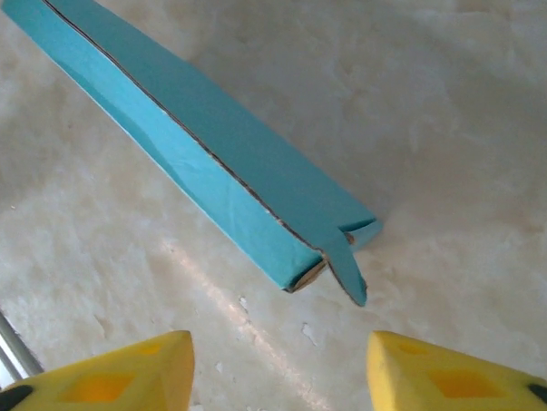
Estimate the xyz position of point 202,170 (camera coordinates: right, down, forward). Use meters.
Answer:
(-0.025, -0.013, 0.128)

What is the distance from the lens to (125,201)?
30.7cm

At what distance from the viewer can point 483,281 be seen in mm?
212

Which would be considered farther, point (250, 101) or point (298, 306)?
point (250, 101)

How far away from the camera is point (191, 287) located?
0.281 m

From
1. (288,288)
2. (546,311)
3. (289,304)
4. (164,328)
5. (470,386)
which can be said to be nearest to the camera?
(470,386)

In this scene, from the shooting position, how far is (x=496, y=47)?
0.216 m

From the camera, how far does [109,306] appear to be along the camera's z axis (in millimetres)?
307

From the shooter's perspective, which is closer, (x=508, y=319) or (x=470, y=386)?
(x=470, y=386)

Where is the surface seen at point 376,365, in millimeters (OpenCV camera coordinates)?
(25, 39, 84)

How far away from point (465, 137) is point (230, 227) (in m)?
0.171

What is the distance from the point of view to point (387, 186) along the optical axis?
234mm

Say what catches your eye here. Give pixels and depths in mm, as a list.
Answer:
- box (197, 147): 127 mm

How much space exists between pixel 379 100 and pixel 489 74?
2.60 inches

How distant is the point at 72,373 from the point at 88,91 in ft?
0.413

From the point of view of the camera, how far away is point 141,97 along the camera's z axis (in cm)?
13.6

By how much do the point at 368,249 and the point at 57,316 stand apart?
11.31 inches

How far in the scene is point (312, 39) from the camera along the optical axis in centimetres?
25.7
